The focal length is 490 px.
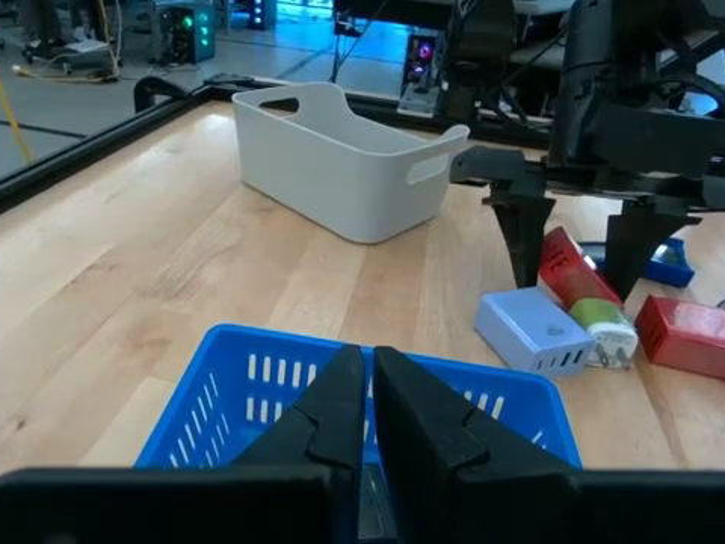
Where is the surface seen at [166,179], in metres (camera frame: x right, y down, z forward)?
(-0.200, -0.095, 0.484)

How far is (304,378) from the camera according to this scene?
234 millimetres

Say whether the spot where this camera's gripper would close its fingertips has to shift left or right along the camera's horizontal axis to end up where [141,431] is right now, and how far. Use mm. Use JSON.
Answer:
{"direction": "left", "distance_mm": 113}

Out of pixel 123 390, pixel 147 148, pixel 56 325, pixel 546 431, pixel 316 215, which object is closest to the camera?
pixel 546 431

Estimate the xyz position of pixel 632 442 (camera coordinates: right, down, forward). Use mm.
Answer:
(149, 95, 282)

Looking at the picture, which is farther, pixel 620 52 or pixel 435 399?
pixel 620 52

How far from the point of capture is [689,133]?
27.8 centimetres

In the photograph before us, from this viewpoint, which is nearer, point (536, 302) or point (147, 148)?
point (536, 302)

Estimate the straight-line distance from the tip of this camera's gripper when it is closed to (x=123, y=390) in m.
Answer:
0.204

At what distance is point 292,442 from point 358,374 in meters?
0.027

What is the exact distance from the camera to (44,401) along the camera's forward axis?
24.3cm

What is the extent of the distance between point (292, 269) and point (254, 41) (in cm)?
562.1

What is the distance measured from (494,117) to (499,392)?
1.976ft

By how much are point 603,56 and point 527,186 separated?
86 millimetres

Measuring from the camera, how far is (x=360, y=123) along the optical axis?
1.760ft

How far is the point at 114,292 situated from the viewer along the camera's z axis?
32.6 centimetres

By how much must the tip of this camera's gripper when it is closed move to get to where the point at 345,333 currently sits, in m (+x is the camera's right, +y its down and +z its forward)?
(-0.013, 0.020, 0.215)

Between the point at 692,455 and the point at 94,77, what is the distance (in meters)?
4.750

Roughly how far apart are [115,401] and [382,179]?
0.240 m

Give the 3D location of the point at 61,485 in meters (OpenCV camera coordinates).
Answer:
(-0.022, 0.015, 0.033)

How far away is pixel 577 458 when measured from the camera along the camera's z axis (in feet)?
0.607

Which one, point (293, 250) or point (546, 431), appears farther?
point (293, 250)

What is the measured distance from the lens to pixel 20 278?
32.2 cm

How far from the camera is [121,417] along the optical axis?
0.243 metres

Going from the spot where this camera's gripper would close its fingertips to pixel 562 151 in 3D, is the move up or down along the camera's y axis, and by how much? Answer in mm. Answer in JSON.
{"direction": "up", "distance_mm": 97}

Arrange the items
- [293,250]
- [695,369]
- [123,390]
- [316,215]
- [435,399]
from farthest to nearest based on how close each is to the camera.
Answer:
[316,215], [293,250], [695,369], [123,390], [435,399]

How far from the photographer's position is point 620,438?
0.925 ft
